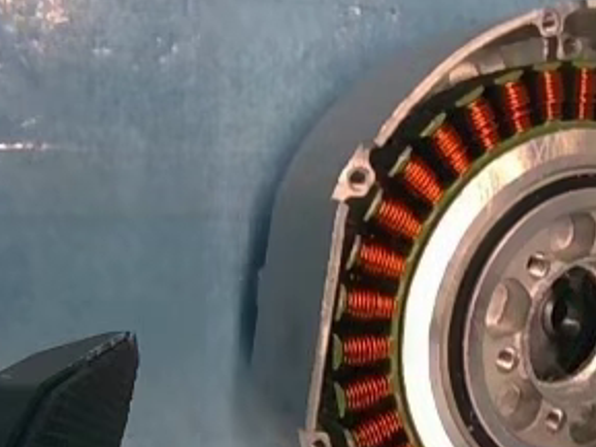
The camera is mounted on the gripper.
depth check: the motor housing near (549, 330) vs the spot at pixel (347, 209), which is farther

It's the motor housing near (549, 330).

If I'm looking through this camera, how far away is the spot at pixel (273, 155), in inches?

6 in.

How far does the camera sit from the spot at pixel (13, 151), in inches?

About 5 in.

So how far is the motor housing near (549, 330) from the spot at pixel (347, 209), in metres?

Around 0.05 m, point to point.

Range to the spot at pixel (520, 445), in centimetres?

Depth: 13 cm.

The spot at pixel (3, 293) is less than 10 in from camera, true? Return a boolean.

true

